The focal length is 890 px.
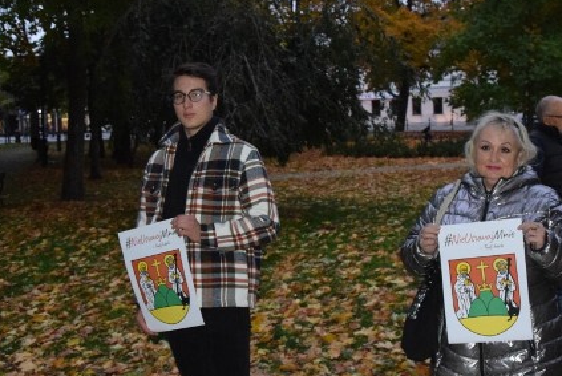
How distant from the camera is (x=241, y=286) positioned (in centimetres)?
402

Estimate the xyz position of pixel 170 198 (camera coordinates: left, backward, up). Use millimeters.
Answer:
(521, -4216, -50)

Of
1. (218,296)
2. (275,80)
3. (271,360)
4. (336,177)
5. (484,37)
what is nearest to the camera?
(218,296)

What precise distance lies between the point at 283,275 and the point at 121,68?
402 inches

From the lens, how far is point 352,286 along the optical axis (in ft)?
31.4

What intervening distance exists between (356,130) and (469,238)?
11253mm

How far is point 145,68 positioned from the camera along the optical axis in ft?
46.1

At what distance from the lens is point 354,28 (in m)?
14.8

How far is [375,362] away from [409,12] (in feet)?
114

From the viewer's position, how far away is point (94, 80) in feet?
68.6

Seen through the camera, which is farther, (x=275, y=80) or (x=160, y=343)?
(x=275, y=80)

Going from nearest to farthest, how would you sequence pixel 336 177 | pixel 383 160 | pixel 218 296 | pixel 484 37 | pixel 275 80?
pixel 218 296 < pixel 275 80 < pixel 484 37 < pixel 336 177 < pixel 383 160

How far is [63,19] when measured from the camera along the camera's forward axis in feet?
59.8

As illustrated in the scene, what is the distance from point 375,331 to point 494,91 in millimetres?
14442

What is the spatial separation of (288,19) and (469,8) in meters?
8.79

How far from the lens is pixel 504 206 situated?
364 centimetres

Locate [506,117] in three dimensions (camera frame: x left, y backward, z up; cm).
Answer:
(-94, -368, 29)

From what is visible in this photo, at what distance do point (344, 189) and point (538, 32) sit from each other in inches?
232

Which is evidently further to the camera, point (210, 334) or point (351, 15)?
point (351, 15)

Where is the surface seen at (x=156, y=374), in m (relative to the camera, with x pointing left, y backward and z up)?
(1.02, -7.27, -1.52)

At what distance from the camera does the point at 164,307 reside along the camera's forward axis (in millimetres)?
4067

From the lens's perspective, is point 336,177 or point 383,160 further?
point 383,160

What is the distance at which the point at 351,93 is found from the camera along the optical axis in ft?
48.1
